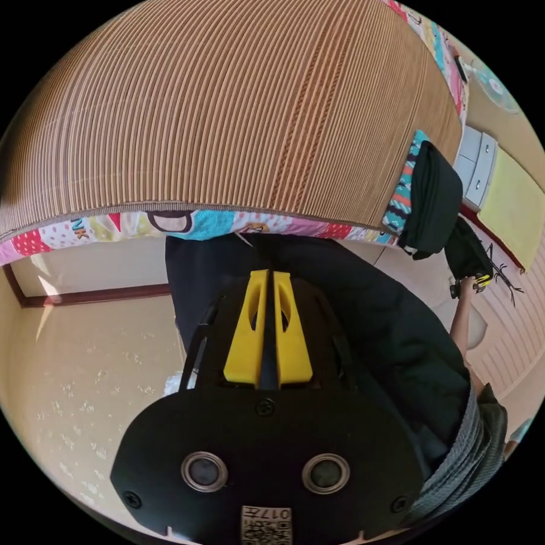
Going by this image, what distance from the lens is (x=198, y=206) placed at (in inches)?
9.13

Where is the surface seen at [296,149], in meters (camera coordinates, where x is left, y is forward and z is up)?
(-0.040, 0.237, 0.204)

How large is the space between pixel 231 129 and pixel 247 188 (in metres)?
0.095

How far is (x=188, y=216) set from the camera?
0.235 m

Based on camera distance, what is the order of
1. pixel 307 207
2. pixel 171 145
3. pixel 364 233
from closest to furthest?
pixel 171 145, pixel 307 207, pixel 364 233

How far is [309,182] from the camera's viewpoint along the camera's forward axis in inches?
11.34

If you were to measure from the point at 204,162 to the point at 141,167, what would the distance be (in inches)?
3.56

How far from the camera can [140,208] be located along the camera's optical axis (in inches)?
7.51

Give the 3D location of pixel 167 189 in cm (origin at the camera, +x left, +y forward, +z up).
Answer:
(14.9, 19.5, 11.8)

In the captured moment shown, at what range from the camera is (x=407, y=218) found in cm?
41.6

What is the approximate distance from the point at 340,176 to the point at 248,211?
211 mm

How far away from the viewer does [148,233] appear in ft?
0.739

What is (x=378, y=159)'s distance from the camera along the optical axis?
322mm

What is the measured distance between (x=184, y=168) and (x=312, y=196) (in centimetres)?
23.4

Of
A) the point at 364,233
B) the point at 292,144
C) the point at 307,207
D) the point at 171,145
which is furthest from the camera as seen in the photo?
the point at 364,233

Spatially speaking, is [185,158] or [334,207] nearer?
[185,158]

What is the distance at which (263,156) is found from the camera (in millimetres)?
226

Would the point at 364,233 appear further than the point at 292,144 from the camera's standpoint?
Yes

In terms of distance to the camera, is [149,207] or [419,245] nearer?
[149,207]

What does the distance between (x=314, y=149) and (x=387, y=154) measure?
10.41 inches

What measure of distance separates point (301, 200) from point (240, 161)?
0.449 ft

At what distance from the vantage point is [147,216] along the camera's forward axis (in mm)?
203

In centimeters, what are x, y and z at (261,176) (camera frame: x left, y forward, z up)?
(1.7, 24.8, 15.5)
